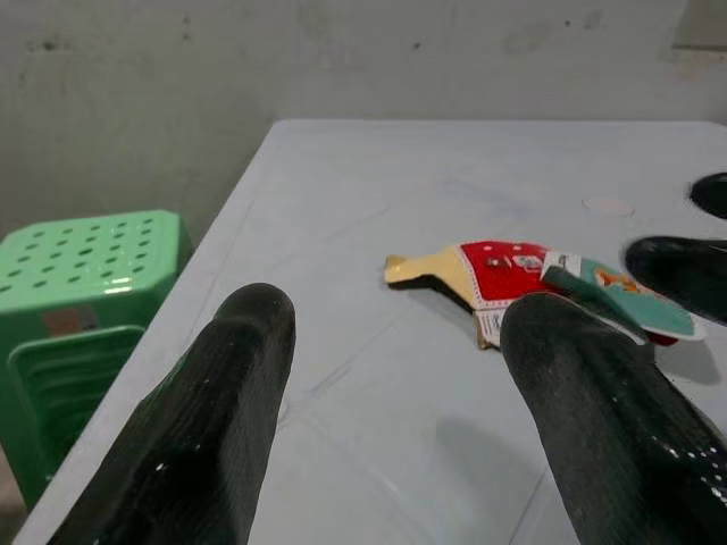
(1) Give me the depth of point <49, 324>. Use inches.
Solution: roughly 22.2 inches
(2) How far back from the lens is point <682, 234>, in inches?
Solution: roughly 15.9 inches
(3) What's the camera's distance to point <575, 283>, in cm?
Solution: roughly 27.3 centimeters
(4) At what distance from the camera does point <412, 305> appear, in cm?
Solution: roughly 30.1 centimeters
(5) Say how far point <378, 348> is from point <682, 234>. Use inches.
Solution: roughly 12.3 inches
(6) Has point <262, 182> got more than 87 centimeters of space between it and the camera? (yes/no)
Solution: no
